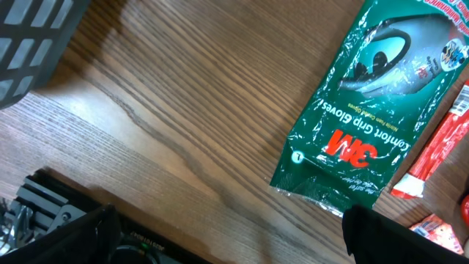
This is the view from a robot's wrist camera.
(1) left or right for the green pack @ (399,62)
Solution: right
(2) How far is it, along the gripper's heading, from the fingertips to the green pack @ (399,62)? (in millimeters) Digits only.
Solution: 173
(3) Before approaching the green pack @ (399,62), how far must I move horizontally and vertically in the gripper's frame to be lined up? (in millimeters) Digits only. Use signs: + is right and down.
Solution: [166, -31]
